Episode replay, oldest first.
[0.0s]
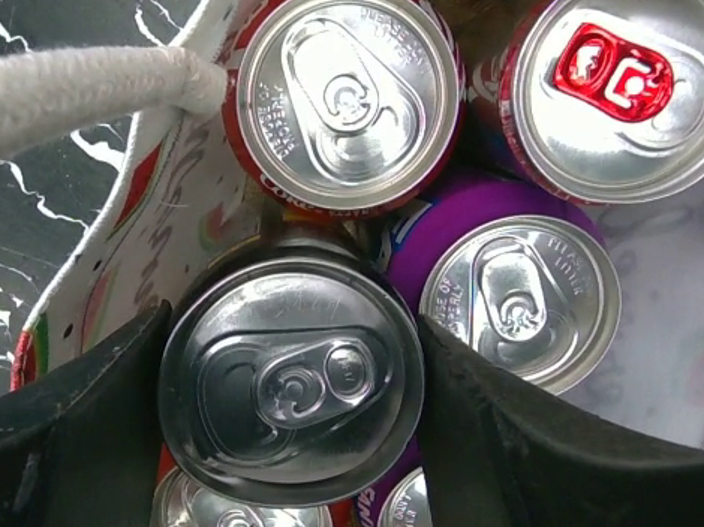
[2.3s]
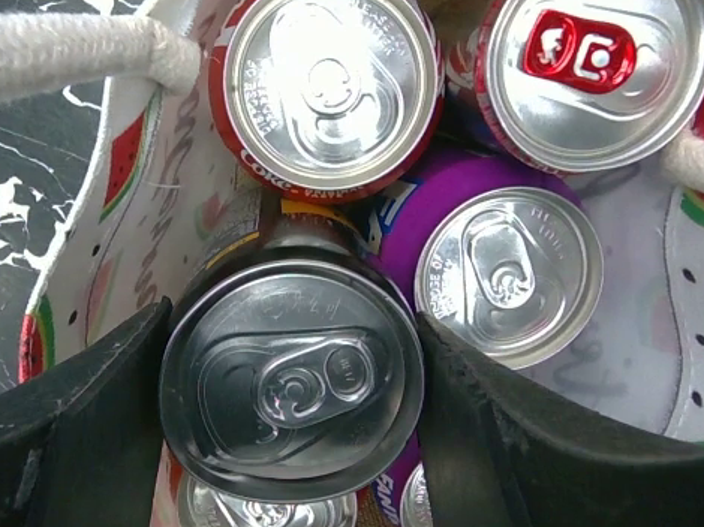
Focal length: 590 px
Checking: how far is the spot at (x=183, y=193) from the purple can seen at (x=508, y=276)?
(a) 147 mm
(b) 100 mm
(b)
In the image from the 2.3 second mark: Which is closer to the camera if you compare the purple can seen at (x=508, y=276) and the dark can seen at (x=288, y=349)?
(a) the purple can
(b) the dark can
(b)
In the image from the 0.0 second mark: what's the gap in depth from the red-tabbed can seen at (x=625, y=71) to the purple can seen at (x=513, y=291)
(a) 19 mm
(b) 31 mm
(b)
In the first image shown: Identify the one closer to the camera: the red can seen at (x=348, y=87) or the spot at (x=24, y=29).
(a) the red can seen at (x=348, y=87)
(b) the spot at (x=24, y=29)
(a)
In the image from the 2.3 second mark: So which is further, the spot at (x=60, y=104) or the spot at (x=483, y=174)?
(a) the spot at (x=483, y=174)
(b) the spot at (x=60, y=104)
(b)
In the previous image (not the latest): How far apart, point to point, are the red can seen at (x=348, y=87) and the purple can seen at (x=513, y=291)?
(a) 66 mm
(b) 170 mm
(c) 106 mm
(a)
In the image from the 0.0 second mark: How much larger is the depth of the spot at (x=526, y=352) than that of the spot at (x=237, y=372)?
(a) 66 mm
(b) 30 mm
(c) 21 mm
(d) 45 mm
(d)
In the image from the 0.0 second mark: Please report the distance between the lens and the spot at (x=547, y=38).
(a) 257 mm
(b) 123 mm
(b)
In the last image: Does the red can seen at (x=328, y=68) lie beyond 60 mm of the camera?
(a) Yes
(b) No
(a)
